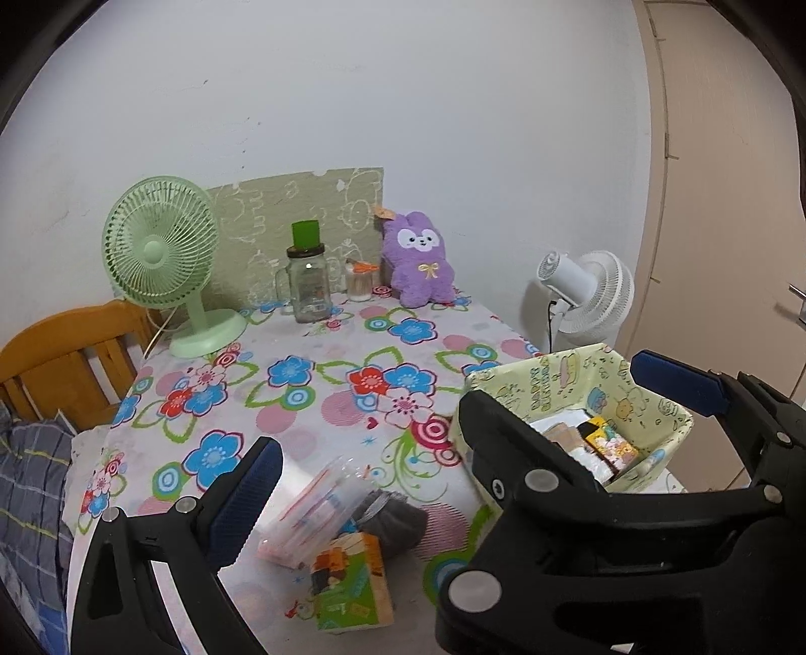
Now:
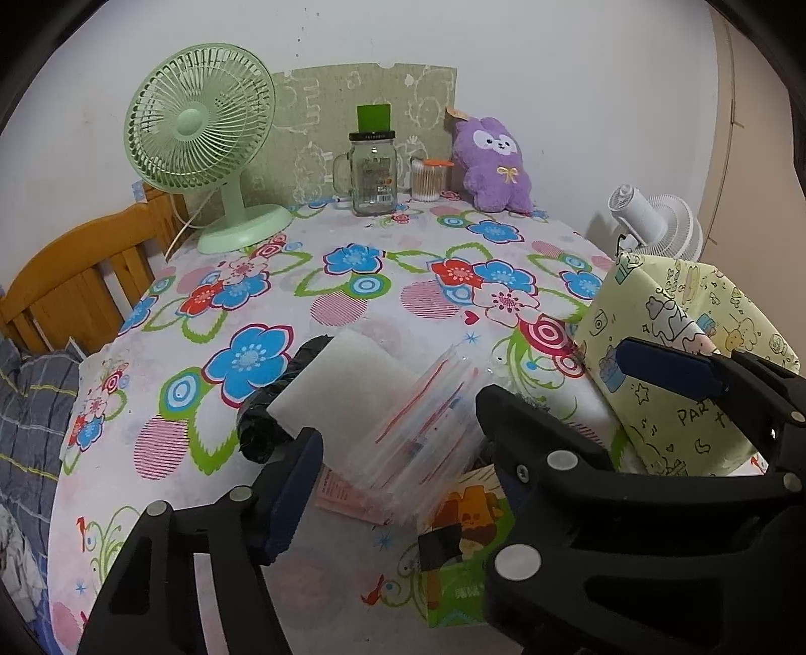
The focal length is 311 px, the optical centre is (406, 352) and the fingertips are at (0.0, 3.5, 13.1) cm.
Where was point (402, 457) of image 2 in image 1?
[293, 529]
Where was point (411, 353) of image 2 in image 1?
[321, 456]
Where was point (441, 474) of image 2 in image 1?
[316, 539]
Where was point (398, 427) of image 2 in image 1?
[293, 512]
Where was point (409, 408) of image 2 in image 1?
[301, 500]
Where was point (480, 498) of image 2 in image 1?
[339, 554]
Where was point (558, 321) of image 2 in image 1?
[446, 418]
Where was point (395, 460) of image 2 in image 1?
[289, 531]
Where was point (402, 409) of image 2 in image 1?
[297, 501]
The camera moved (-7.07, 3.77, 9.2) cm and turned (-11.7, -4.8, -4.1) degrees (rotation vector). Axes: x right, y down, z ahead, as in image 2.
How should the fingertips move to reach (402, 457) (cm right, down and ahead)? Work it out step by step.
In image 1: (293, 529)
Lens distortion: too large to triangulate
Estimated depth ≈ 12.8 cm
Right of the camera ≈ -0.2 cm
Down from the camera ≈ 4.5 cm
From the fingertips = (right, down, depth) - fingertips = (-0.2, 4.5, 12.8) - (0.0, 3.5, 13.1) = (-0.2, 1.0, -0.3) cm
Between the fingers? yes
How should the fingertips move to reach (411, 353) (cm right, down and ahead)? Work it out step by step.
In image 1: (321, 456)
Lens distortion: too large to triangulate
Estimated depth ≈ 24.0 cm
Right of the camera = (x - centre x) * depth / focal length = (411 - 406) * 24.0 / 311 = 0.4 cm
Down from the camera = (y - centre y) * depth / focal length = (353 - 352) * 24.0 / 311 = 0.1 cm
From the fingertips = (right, down, depth) - fingertips = (0.4, 0.1, 24.0) - (0.0, 3.5, 13.1) = (0.4, -3.4, 10.9) cm
Between the fingers? no
